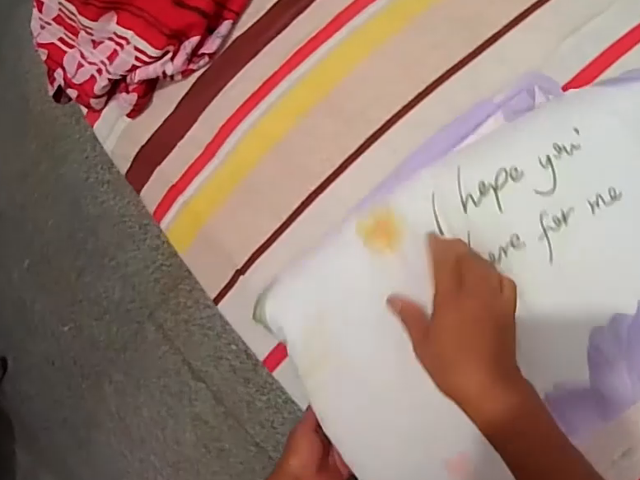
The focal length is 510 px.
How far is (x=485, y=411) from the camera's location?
356 mm

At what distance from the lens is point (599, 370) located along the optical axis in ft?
1.405

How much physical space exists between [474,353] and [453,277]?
72mm

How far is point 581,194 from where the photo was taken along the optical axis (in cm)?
42.8

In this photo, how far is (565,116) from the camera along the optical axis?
44.5cm

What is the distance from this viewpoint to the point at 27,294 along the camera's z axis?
1.362 meters

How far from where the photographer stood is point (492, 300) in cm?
40.6

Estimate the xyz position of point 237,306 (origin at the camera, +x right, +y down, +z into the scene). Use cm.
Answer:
(-11.5, 8.8, 68.4)

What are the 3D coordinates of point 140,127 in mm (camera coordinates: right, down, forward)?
(-272, -164, 708)

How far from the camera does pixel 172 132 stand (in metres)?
0.688

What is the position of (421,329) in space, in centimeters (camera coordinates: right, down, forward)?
(8.3, 7.4, 40.8)

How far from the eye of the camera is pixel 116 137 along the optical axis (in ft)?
2.374

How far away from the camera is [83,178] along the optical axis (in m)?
1.292
